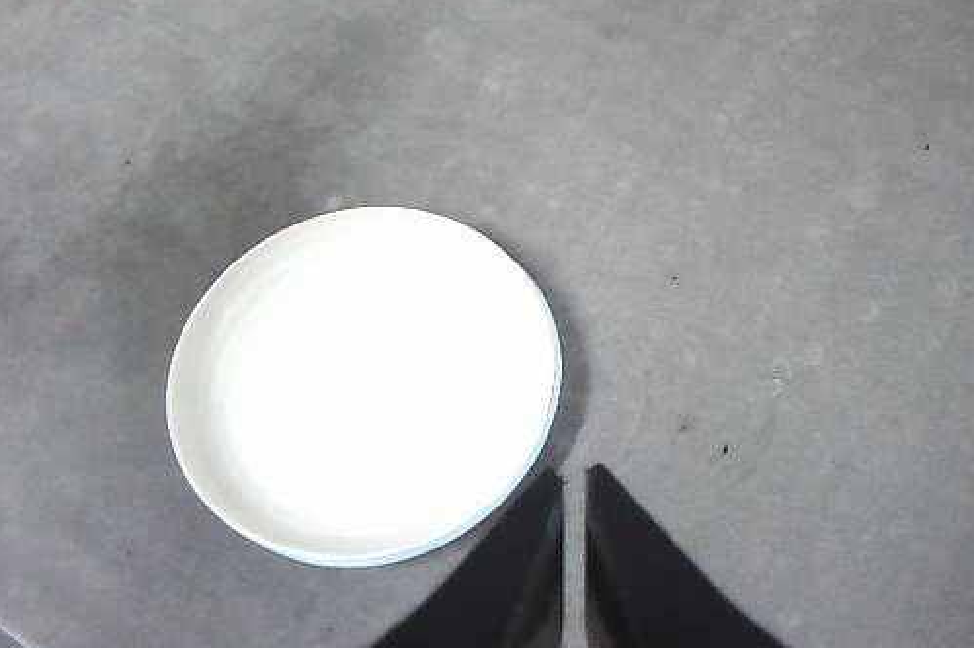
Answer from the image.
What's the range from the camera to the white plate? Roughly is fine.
I'd say 493 millimetres.
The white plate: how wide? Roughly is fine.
202 millimetres or so.
